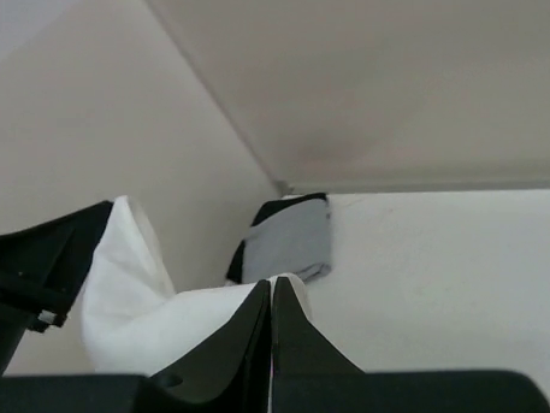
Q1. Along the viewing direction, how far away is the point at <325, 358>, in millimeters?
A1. The camera is 84 mm from the point at <325, 358>.

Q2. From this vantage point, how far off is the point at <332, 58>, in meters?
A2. 0.771 m from the camera.

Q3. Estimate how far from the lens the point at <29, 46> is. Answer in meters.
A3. About 0.765 m.

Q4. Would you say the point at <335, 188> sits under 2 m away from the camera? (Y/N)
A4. Y

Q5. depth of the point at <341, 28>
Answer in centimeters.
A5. Somewhere near 71.9 cm.

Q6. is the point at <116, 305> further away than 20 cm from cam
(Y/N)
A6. Y

